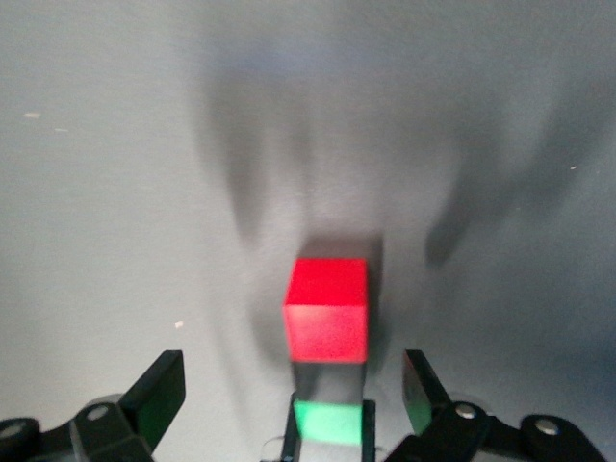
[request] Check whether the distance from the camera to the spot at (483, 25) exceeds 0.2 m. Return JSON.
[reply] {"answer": false}
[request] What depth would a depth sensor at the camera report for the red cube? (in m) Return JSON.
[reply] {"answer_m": 0.146}
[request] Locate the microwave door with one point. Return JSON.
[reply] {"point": null}
